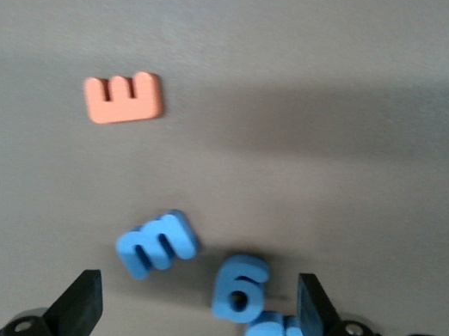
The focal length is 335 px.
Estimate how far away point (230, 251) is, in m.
0.163
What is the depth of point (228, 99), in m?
0.147
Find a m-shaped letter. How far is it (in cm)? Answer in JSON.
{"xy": [154, 242], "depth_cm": 15.9}
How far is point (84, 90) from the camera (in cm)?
15.6
